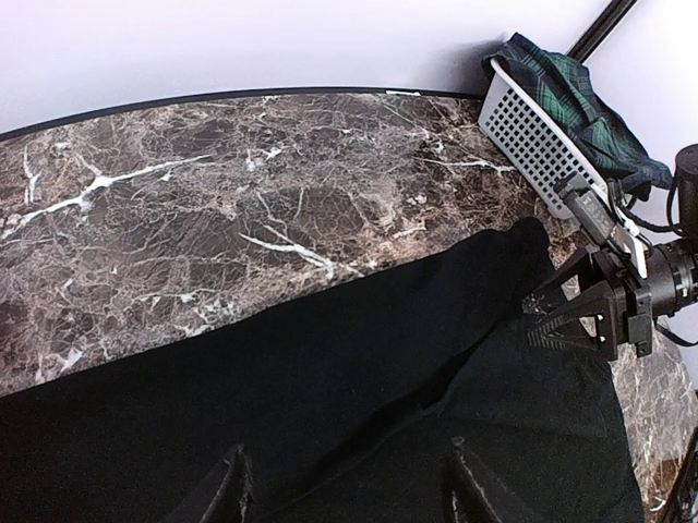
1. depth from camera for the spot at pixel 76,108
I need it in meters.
about 0.297m
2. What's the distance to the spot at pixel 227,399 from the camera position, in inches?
about 8.9in
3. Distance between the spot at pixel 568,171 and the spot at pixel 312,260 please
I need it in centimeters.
about 35.1cm
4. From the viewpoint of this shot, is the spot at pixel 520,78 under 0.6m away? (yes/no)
yes
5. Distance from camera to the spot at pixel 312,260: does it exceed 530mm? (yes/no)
no
